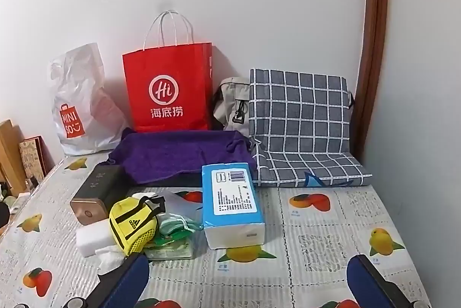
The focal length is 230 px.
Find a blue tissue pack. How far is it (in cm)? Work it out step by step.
Location: (234, 221)
Edge pixels: (202, 207), (259, 202)
Size in pixels = √((259 − 202)² + (207 − 202)²) = 57 px
Real size ≈ 8.7 cm
Depth = focal length × real size ÷ size in pixels = 230 × 8.7 ÷ 57 = 35.1 cm
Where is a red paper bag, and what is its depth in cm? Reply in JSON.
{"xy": [168, 81], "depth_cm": 53.3}
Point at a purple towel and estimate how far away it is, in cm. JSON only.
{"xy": [151, 156], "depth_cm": 56.5}
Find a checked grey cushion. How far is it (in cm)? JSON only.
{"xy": [299, 113], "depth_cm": 54.8}
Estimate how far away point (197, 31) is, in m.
0.547
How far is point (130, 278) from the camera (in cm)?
8.0
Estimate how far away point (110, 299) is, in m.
0.064
